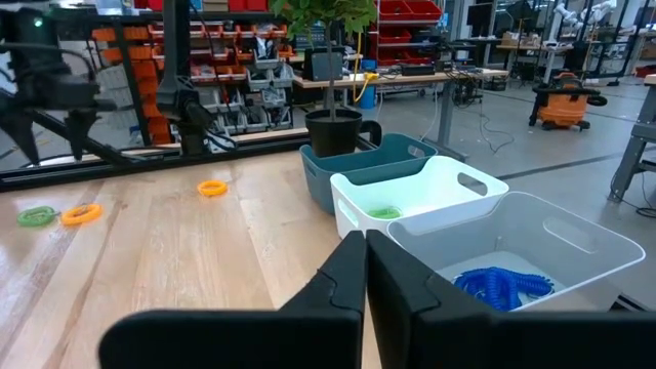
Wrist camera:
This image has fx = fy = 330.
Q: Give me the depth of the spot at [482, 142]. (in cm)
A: Roughly 331.5 cm.
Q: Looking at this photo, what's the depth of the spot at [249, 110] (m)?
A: It's 2.372 m away.
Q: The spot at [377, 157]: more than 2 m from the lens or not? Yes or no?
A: no
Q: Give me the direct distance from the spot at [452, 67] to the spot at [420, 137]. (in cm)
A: About 70.9 cm, straight-line.
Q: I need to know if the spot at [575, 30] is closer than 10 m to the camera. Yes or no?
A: yes
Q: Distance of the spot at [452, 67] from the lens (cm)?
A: Close to 278.9 cm.
